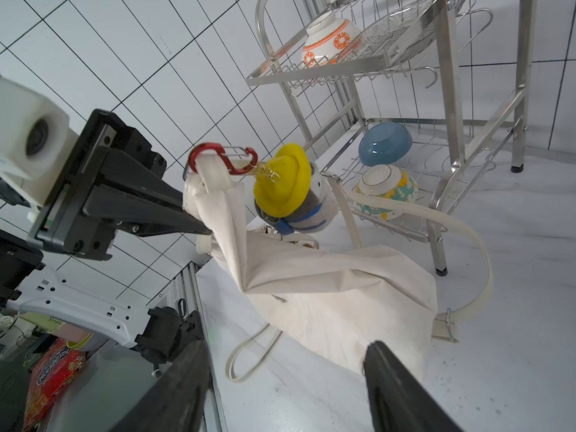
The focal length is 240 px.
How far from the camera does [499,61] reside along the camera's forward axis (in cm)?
41.4

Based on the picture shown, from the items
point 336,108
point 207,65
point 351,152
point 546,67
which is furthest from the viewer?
point 336,108

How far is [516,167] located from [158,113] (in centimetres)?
76.3

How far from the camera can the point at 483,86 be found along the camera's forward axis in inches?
18.07

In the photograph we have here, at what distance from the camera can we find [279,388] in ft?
1.36

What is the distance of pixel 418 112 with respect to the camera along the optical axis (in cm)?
61.3

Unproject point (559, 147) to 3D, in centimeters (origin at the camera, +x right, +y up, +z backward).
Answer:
(46.9, 11.1, -41.9)

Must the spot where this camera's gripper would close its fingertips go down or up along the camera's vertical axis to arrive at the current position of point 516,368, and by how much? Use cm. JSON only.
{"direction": "down", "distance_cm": 11.8}

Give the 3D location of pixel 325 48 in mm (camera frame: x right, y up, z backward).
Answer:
(58, 245, -379)

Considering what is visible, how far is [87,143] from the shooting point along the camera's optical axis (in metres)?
0.16

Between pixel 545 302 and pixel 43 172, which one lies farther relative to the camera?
pixel 545 302

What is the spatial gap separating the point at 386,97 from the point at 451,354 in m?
0.59

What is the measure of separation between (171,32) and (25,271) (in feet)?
1.75

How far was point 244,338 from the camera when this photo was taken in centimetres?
51.5

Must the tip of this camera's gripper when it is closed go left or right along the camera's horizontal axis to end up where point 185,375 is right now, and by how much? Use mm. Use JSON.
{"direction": "left", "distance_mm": 31}

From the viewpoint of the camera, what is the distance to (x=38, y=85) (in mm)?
492

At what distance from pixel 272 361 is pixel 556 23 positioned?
25.60 inches

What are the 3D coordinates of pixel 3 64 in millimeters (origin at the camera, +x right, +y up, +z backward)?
(-550, 273, -461)

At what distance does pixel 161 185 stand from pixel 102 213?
38mm

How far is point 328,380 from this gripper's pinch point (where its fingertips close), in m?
0.35

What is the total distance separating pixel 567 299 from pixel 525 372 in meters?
0.10

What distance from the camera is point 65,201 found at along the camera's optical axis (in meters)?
0.15

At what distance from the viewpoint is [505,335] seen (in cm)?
30.9

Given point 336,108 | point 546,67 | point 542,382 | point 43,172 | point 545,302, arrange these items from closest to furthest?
point 43,172 < point 542,382 < point 545,302 < point 546,67 < point 336,108

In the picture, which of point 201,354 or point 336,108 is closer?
point 201,354

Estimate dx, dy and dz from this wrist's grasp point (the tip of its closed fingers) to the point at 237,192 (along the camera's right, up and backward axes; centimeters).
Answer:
(-3.2, 6.5, -5.7)

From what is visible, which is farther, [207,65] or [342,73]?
[207,65]
